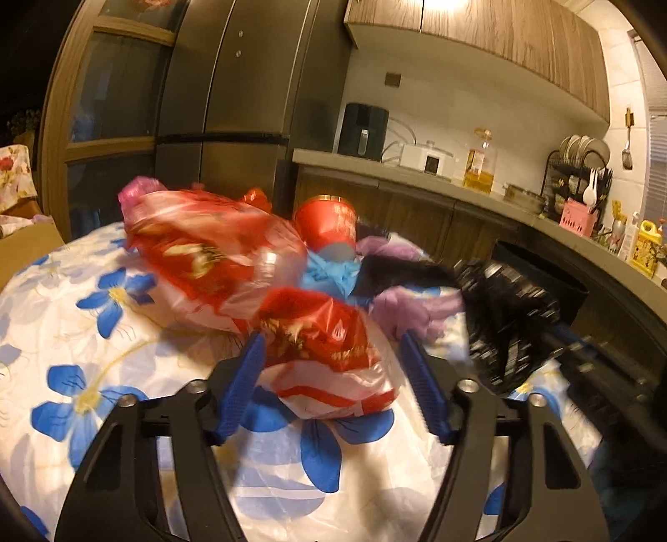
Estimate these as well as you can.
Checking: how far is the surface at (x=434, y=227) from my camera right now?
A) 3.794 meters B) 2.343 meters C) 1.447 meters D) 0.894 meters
D) 0.894 meters
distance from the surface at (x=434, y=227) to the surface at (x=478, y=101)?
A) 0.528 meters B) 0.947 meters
B) 0.947 meters
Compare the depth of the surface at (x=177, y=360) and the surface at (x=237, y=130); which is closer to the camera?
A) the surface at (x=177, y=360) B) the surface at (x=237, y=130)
A) the surface at (x=177, y=360)
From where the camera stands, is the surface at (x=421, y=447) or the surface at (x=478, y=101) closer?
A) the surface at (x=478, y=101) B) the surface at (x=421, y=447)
B) the surface at (x=421, y=447)
